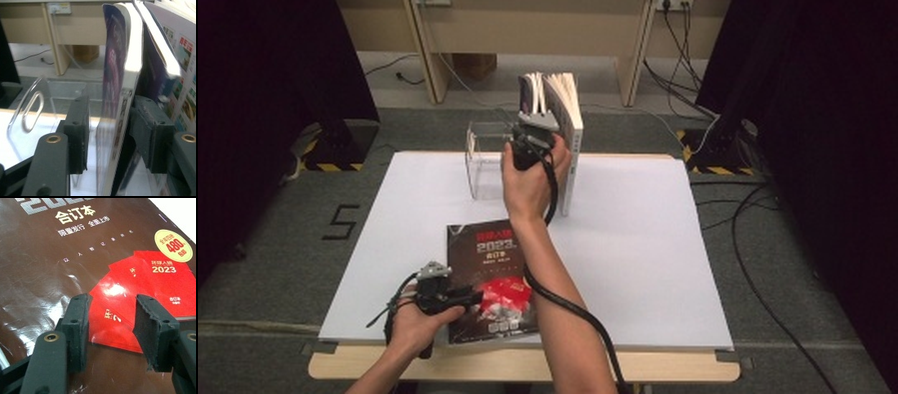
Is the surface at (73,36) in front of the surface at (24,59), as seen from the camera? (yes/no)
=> Yes
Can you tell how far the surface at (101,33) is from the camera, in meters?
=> 1.44 metres
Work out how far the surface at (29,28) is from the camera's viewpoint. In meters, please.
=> 1.50 metres
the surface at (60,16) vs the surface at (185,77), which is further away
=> The surface at (60,16)
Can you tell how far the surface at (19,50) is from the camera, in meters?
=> 2.22 metres
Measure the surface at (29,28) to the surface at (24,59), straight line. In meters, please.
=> 0.61 metres
